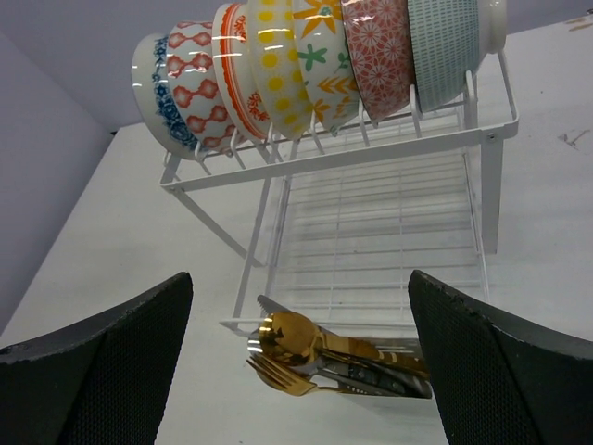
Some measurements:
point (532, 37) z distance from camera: 59 cm
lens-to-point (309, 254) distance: 54 cm
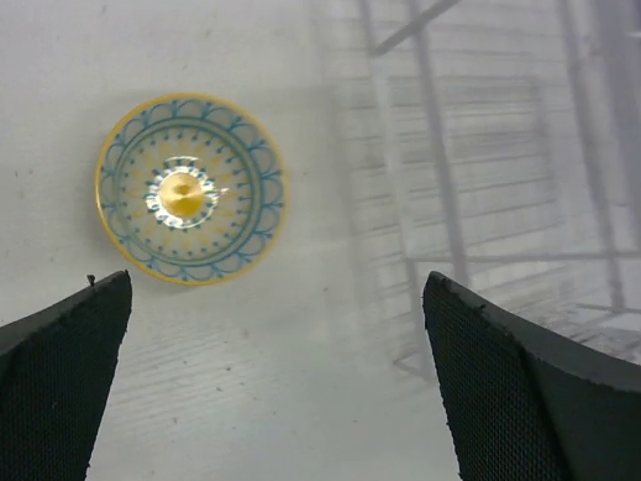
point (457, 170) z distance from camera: 48 cm
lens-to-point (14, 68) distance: 30 cm
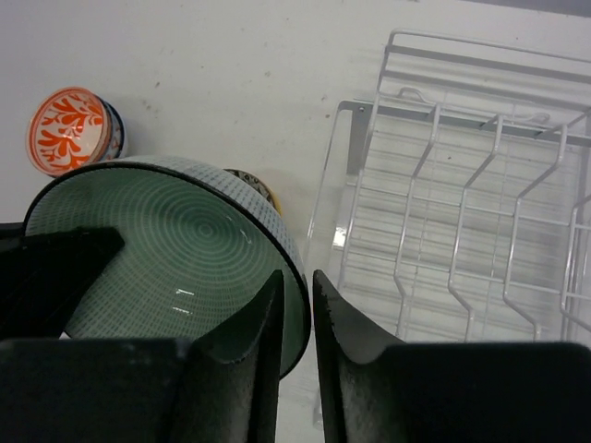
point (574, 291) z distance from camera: 45 cm
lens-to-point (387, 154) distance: 49 cm
